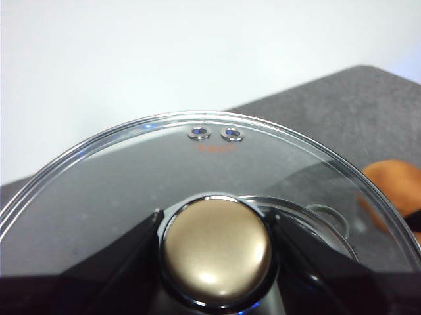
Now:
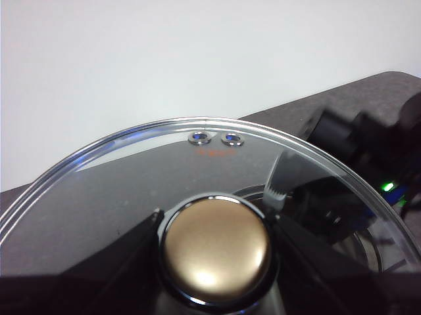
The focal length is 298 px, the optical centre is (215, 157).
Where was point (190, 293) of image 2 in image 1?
moved
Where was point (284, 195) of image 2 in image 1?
hidden
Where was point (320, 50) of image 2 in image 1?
[292, 44]
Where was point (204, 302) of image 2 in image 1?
moved
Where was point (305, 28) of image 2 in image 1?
[276, 20]
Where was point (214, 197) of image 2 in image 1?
moved
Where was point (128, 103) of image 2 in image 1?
[83, 102]
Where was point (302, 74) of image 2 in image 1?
[274, 69]
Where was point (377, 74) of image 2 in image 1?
[349, 68]
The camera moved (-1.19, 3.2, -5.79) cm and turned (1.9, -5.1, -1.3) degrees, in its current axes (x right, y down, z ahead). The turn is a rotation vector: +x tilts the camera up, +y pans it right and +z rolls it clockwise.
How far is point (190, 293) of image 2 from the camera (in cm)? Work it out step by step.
In image 1: it moved, so can't triangulate
Estimated depth ≈ 9.4 cm
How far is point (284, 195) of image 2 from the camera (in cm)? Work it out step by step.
In image 1: hidden, so can't triangulate
Estimated depth ≈ 19.9 cm
